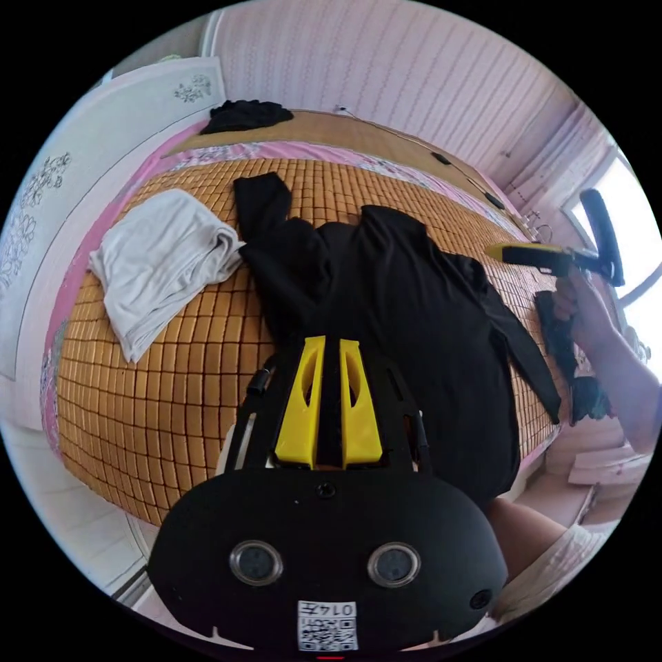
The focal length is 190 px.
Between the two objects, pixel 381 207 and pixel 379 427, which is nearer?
pixel 379 427

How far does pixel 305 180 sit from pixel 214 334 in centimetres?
50.7

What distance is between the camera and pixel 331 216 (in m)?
0.421

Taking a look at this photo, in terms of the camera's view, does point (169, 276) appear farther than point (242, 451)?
Yes

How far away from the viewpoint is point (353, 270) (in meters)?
0.359

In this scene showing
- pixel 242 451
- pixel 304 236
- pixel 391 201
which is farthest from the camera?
pixel 391 201

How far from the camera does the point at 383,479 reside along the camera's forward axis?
4.8 centimetres

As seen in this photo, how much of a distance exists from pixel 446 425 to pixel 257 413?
35.3 cm

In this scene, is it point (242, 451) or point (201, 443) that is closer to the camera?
point (242, 451)

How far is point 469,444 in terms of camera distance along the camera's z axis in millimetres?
296

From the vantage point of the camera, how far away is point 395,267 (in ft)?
1.286

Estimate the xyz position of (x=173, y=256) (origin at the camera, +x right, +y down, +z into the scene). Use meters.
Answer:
(-0.278, -0.139, 0.251)

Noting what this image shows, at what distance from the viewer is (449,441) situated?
0.290 meters

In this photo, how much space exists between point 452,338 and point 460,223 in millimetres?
560

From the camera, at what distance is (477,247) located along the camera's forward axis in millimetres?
553

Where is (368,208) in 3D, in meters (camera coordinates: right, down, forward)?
(0.089, -0.328, 0.428)

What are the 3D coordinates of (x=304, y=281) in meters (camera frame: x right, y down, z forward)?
(-0.050, -0.096, 0.322)

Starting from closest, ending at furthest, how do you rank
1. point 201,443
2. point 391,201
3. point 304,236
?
1. point 201,443
2. point 304,236
3. point 391,201

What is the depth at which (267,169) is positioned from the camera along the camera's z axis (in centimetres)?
45.7

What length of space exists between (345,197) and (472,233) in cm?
52.5

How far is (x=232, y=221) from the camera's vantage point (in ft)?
1.198

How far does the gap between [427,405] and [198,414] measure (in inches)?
14.73

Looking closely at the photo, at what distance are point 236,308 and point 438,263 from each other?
473mm
